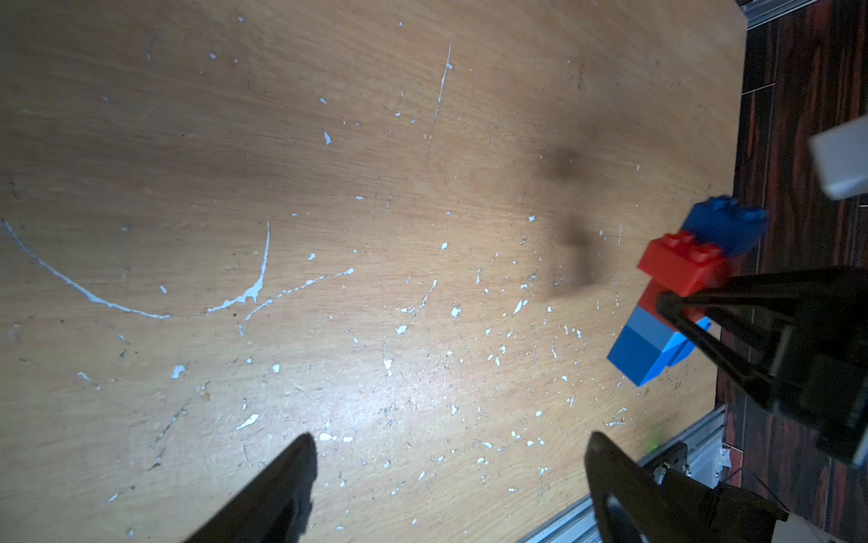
(1) how far up or down should you move the gripper, in its own frame, to line up on the small plastic-brick giraffe @ [678, 262]?
Solution: up by 0.008 metres
(2) how far till the fingertips are even with the small plastic-brick giraffe @ [678, 262]
A. 0.287 metres B. 0.112 metres C. 0.458 metres D. 0.179 metres
Solution: B
(3) Left or right of the gripper: the small plastic-brick giraffe @ [678, 262]?
A. right B. left
Solution: A
